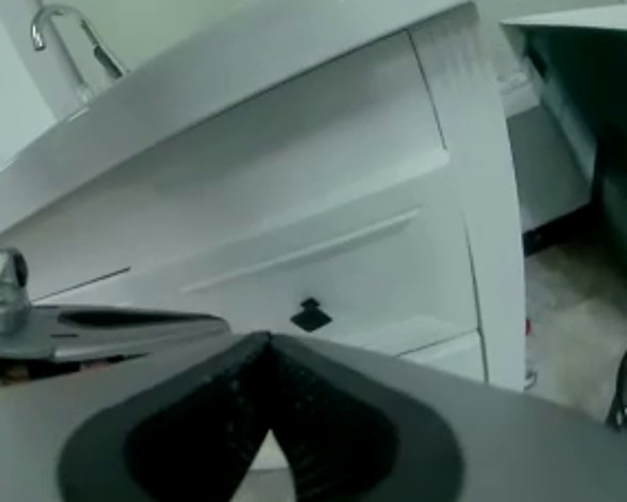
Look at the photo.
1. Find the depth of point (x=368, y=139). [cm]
21.2 cm
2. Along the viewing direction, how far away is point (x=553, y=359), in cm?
63.0 cm
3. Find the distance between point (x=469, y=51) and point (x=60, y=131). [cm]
26.7 cm
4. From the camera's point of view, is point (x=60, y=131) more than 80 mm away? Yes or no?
Yes
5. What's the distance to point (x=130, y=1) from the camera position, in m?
0.567 m
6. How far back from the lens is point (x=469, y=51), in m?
0.177 m
